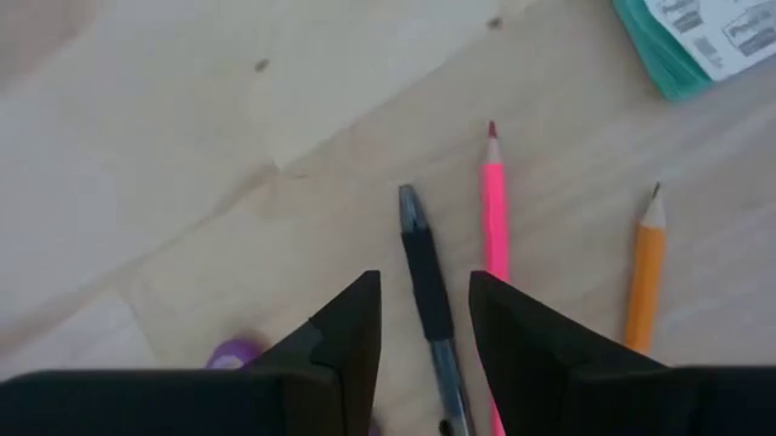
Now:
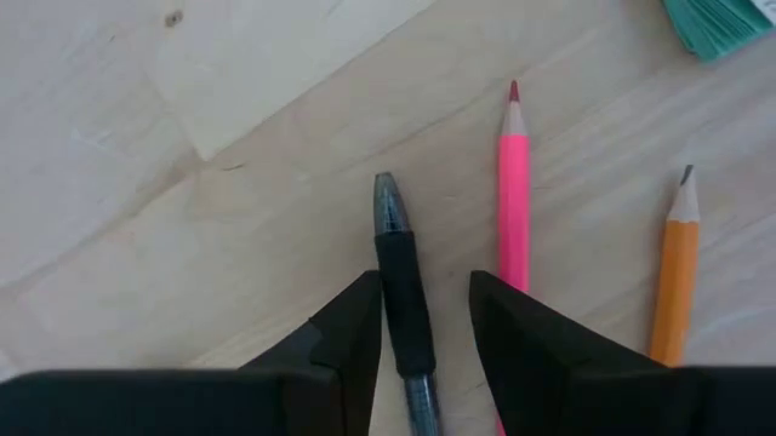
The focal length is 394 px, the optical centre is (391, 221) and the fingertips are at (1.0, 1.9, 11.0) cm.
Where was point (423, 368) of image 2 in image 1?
[445, 335]
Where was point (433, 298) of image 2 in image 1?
[451, 281]
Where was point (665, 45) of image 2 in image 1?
[638, 87]
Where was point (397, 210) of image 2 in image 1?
[417, 213]
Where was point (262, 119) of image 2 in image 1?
[322, 139]
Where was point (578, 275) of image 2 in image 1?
[564, 269]
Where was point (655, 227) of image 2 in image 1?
[630, 231]
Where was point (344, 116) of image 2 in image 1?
[383, 141]
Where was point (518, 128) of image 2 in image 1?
[495, 159]
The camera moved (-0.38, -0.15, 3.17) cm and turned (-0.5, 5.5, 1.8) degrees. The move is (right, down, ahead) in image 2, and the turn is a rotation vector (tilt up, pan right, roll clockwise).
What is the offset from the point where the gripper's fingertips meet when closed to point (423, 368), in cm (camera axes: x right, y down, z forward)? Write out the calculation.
Match in image 1: (445, 335)
Lens distortion: small
Corrected for the turn = (445, 335) rotated by (0.5, -5.5, -1.8) degrees = (410, 329)
Parallax in y = 329 - 368 = -39 px
Pixels from centre = 329 - 221 = 108 px
Depth = (focal length * move down - pixels from centre * move ahead) / parallax = (394 * (-0.15) - 108 * 3.17) / (-39) = (-59.1 - 342.36) / (-39) = -401.46 / (-39) = 10.3 cm
Right of the camera = (x - centre x) * depth / focal length = (423 - 391) * 10.3 / 394 = 0.8 cm
Down from the camera = (y - centre y) * depth / focal length = (368 - 221) * 10.3 / 394 = 3.8 cm
From the fingertips = (right, down, depth) - fingertips = (0.8, 3.8, 10.3) - (1.0, 1.9, 11.0) = (-0.2, 1.9, -0.7) cm
Between the fingers? maybe
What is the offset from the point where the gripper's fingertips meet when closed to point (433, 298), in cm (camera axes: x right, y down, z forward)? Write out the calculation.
Match in image 1: (451, 281)
Lens distortion: small
Corrected for the turn = (451, 281) rotated by (0.5, -5.5, -1.8) degrees = (414, 276)
Parallax in y = 276 - 298 = -22 px
Pixels from centre = 276 - 221 = 55 px
Depth = (focal length * move down - pixels from centre * move ahead) / parallax = (394 * (-0.15) - 55 * 3.17) / (-22) = (-59.1 - 174.35) / (-22) = -233.45 / (-22) = 10.6 cm
Right of the camera = (x - centre x) * depth / focal length = (433 - 391) * 10.6 / 394 = 1.1 cm
Down from the camera = (y - centre y) * depth / focal length = (298 - 221) * 10.6 / 394 = 2.1 cm
From the fingertips = (right, down, depth) - fingertips = (1.1, 2.1, 10.6) - (1.0, 1.9, 11.0) = (0.1, 0.2, -0.4) cm
Between the fingers? yes
